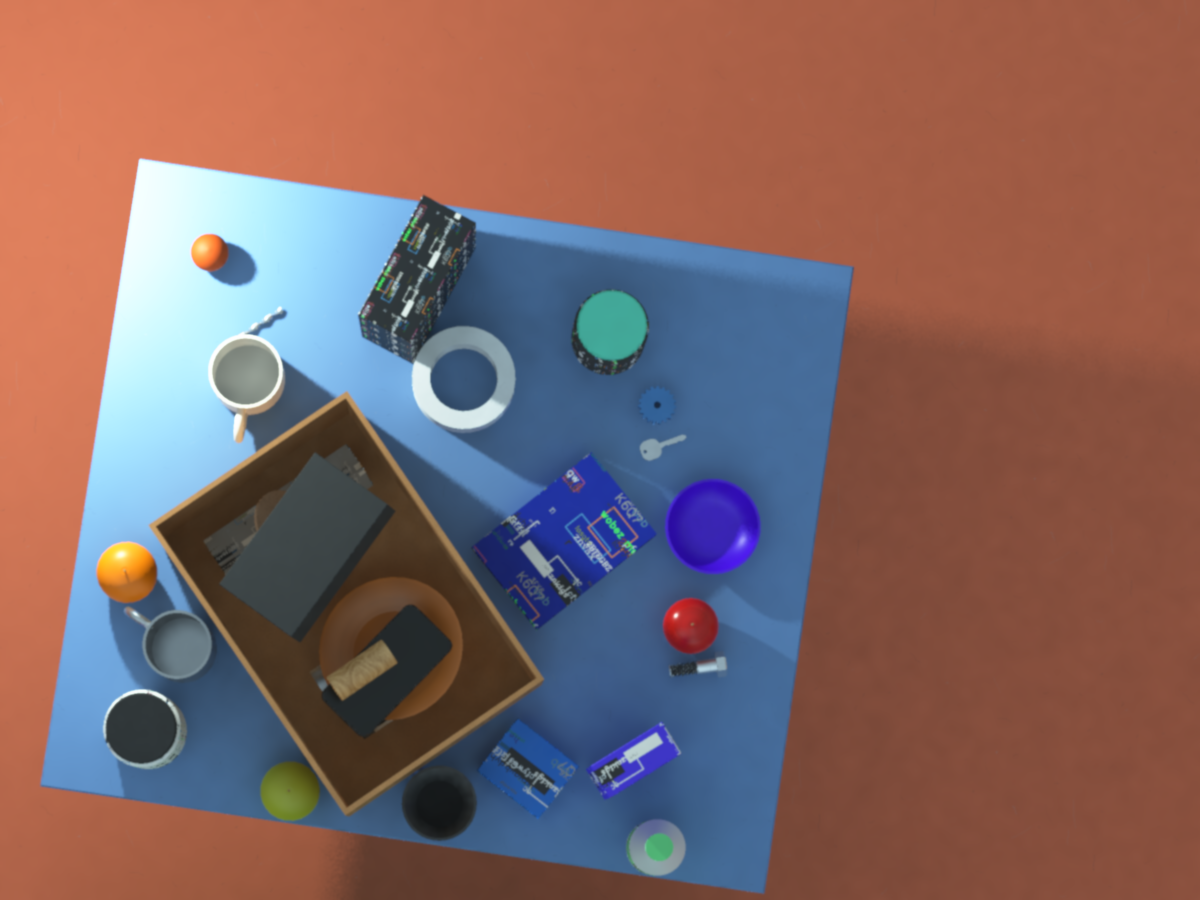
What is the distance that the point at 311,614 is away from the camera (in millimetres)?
4809

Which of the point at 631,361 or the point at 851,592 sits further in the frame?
the point at 851,592

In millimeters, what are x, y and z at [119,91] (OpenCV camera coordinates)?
(-616, -459, 5689)

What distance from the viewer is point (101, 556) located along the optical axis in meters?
4.938

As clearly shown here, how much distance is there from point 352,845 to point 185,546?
2.495 ft

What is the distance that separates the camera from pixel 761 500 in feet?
16.421

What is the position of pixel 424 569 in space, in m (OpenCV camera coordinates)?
(-0.197, 0.134, 4.983)

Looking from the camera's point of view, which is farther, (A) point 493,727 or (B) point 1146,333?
(B) point 1146,333

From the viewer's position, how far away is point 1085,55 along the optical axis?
18.809ft

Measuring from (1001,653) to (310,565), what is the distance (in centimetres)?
119.5

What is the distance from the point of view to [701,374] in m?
5.016

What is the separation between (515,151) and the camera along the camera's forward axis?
5.698 metres

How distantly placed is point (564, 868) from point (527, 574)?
2.513 feet

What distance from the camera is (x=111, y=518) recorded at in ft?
16.338

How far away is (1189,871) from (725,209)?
103.0 cm

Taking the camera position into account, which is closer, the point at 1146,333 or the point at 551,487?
the point at 551,487

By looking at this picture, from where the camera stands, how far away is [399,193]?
568.8 cm
